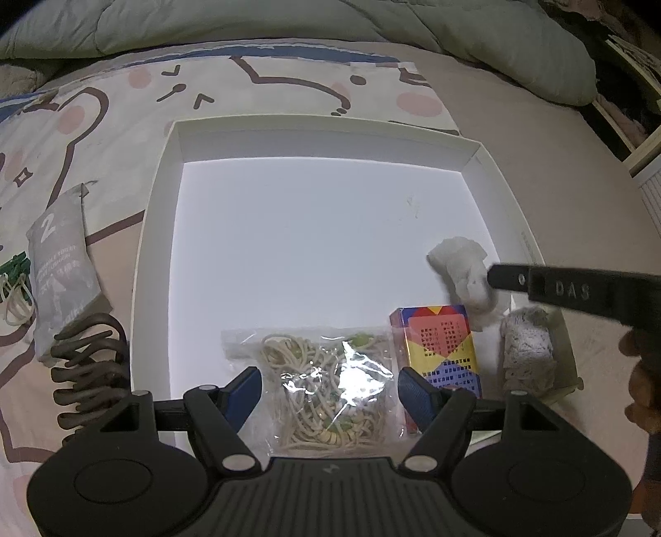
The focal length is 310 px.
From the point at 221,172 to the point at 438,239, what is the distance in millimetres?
213

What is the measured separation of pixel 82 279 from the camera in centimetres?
17.1

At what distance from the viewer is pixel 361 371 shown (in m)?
0.186

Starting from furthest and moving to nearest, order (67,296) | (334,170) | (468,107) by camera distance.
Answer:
1. (468,107)
2. (334,170)
3. (67,296)

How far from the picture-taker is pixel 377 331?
20.5 centimetres

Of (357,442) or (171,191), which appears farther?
(171,191)

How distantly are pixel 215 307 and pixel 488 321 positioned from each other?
0.226 meters

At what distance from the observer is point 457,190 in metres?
0.312

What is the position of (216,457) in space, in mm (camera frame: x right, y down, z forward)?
(-26, 36, 62)

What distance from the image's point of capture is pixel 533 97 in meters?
0.580

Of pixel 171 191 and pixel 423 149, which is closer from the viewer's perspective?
pixel 171 191

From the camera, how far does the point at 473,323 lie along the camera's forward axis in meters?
0.244

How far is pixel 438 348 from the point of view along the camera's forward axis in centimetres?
21.2

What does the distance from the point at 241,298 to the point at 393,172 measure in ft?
0.662

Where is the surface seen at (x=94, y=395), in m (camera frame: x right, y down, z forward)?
(-0.137, 0.054, 0.136)

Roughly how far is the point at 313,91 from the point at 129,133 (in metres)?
0.233

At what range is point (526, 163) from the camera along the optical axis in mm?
412

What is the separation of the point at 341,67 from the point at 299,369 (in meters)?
0.430

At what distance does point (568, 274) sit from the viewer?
4.40 inches

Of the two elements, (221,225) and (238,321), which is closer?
(238,321)

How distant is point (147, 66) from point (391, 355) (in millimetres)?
453

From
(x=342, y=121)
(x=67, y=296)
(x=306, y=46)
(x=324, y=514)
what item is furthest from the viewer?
(x=306, y=46)

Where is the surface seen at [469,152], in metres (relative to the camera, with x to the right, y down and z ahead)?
(0.160, -0.172, 0.297)
